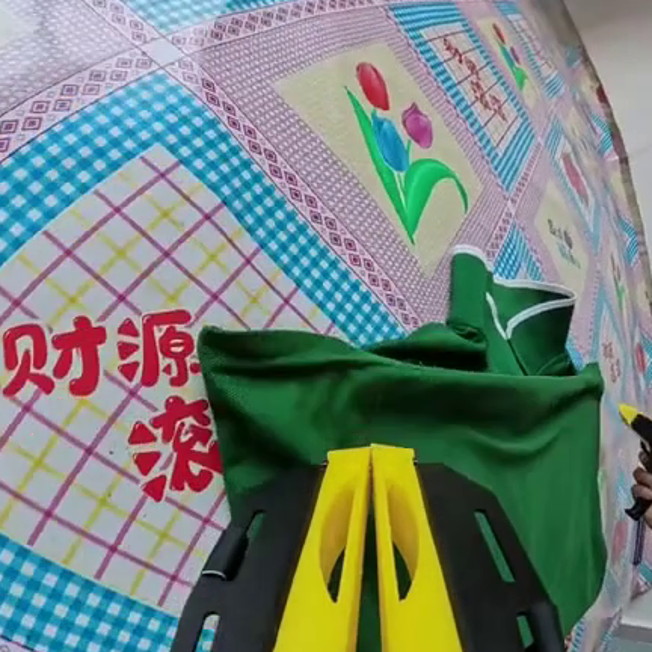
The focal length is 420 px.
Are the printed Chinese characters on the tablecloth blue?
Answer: No, they're red.
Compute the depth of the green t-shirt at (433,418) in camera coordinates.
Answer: About 325mm
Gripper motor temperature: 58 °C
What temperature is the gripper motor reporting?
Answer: 58 °C
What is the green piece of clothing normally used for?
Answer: It is worn on the upper body.
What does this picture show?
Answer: A black and yellow gripper is over a green garment with white trim, lying on a colorful patterned cloth with printed tulips and Chinese characters, and part of another gripper shows at the right edge.
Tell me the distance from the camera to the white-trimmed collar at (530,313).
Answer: About 517mm
